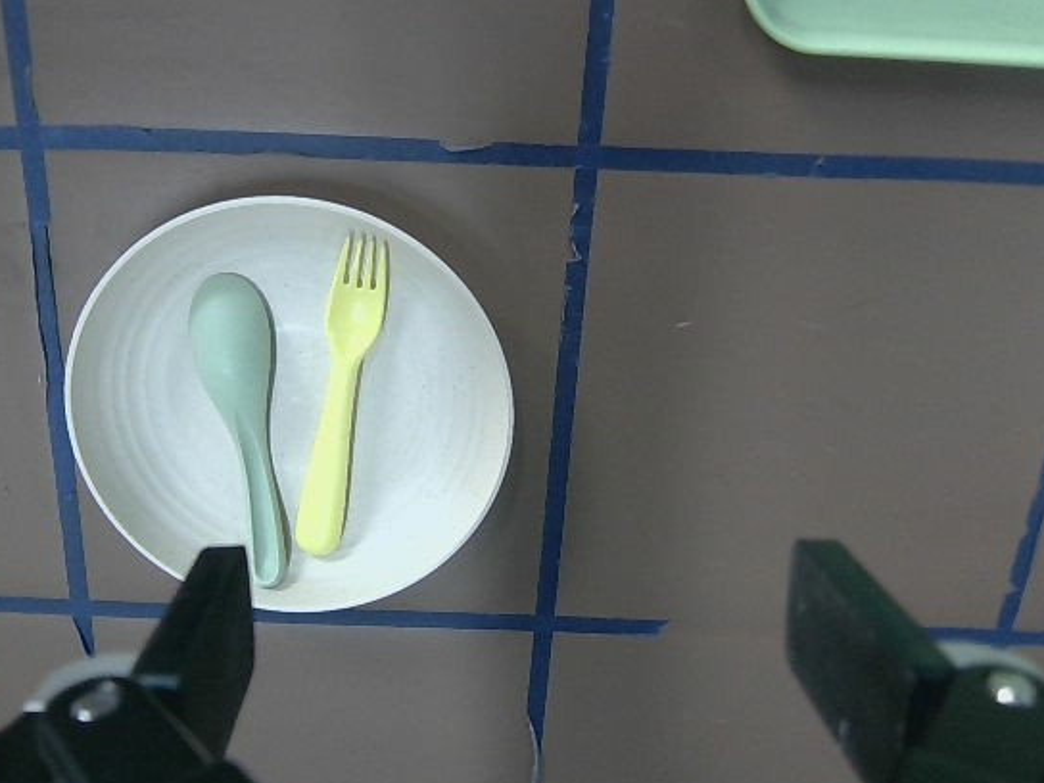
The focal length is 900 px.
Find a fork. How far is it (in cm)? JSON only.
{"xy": [363, 273], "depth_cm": 39.4}
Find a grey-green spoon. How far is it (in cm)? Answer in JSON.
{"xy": [231, 323], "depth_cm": 39.3}
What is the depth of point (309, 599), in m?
0.43
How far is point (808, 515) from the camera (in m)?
0.44
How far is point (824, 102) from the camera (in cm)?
37.8
